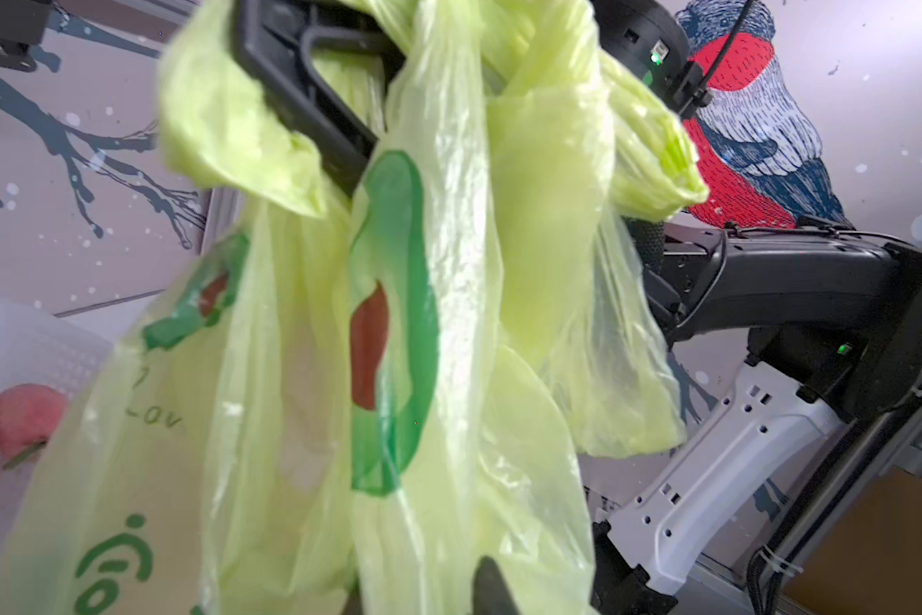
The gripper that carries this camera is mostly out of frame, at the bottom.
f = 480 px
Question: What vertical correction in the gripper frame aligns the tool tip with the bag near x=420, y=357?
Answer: 4.5 cm up

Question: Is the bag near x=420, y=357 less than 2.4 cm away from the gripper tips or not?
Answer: No

